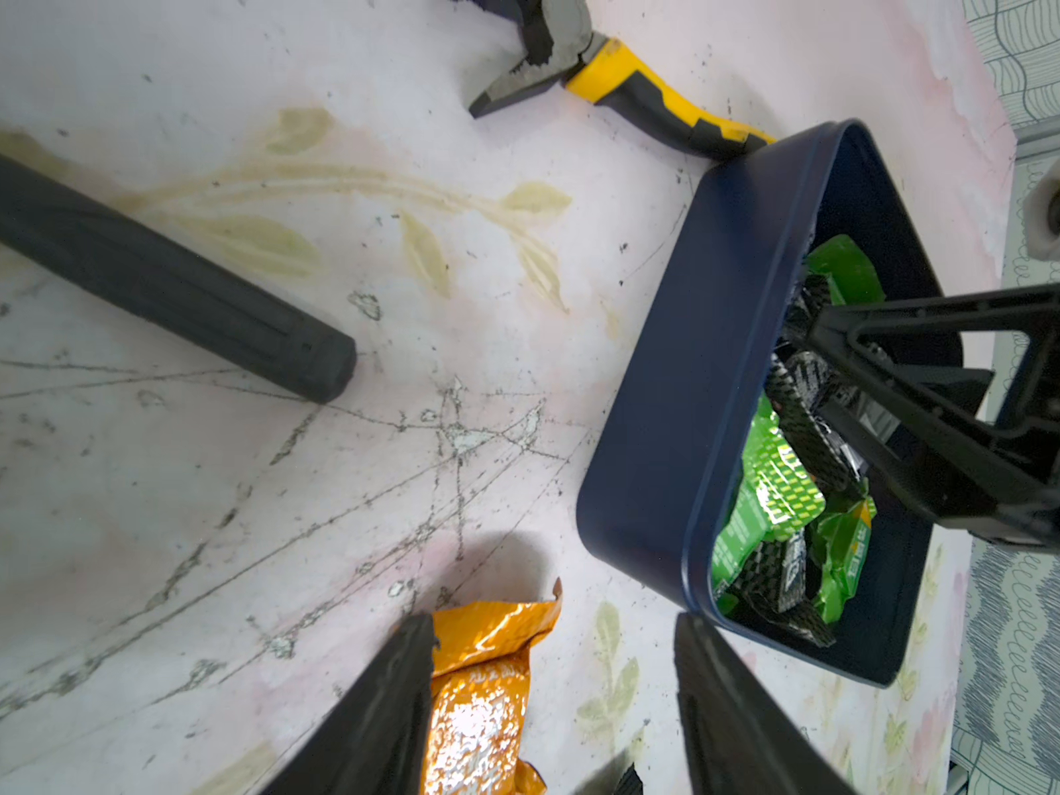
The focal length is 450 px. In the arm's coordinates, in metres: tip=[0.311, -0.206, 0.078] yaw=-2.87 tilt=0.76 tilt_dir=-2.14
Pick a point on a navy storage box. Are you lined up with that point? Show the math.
Navy storage box: at (813, 189)
Spot straight below the gripper: (445, 553)
Gap right in the picture ≈ 0.109 m
Gap up in the picture ≈ 0.116 m
Picture right, in the arm's axes = (cos(yaw), sin(yaw)) = (cos(-2.87), sin(-2.87)) = (-0.963, -0.268)
Picture up, in the arm's axes = (-sin(yaw), cos(yaw)) = (0.268, -0.963)
Move = gap right × picture right + gap up × picture up = 0.109 × (-0.963, -0.268) + 0.116 × (0.268, -0.963) = (-0.074, -0.141) m
Target = tip + move = (0.311, -0.206) + (-0.074, -0.141) = (0.237, -0.347) m
Distance to move = √((-0.074)² + (-0.141)²) = 0.159 m
Lined up (within 0.02 m)? 0.159 ≥ 0.02, so no
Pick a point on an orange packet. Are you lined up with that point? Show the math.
Orange packet: at (486, 633)
Spot straight below the gripper: (445, 553)
Gap right in the picture ≈ 0.005 m
Gap up in the picture ≈ -0.019 m
Picture right, in the arm's axes = (cos(yaw), sin(yaw)) = (cos(-2.87), sin(-2.87)) = (-0.963, -0.268)
Picture up, in the arm's axes = (-sin(yaw), cos(yaw)) = (0.268, -0.963)
Move = gap right × picture right + gap up × picture up = 0.005 × (-0.963, -0.268) + (-0.019) × (0.268, -0.963) = (-0.010, 0.017) m
Target = tip + move = (0.311, -0.206) + (-0.010, 0.017) = (0.301, -0.189) m
Distance to move = √((-0.010)² + 0.017²) = 0.01972 m
Lined up (within 0.02 m)? 0.01972 < 0.02, so yes
